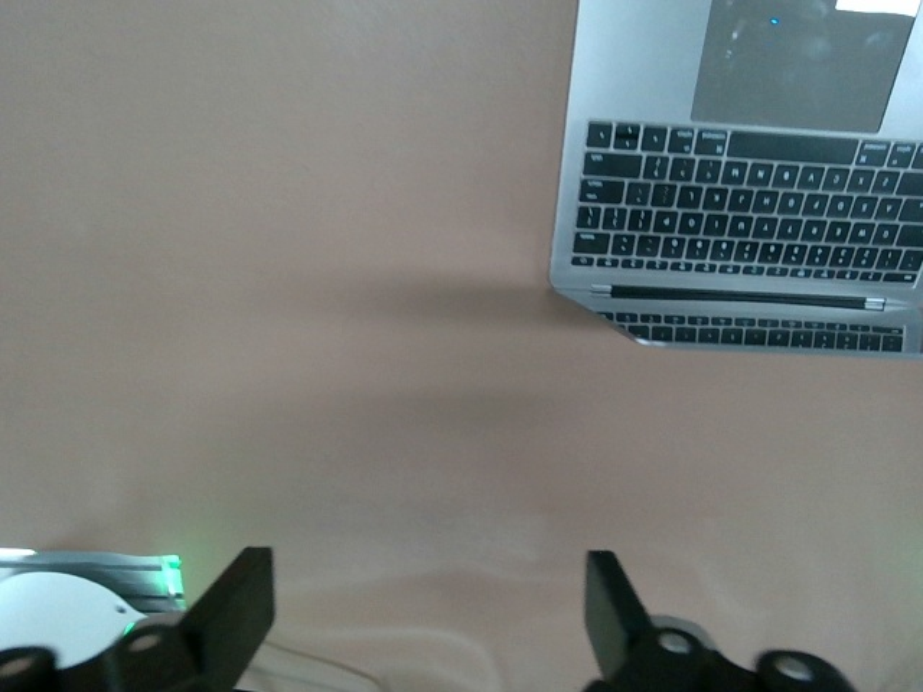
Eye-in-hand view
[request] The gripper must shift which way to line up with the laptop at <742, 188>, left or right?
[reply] right
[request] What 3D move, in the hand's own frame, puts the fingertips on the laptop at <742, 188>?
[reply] right 20.7 cm, up 15.9 cm, forward 24.8 cm
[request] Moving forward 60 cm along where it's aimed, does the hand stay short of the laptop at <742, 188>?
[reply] no
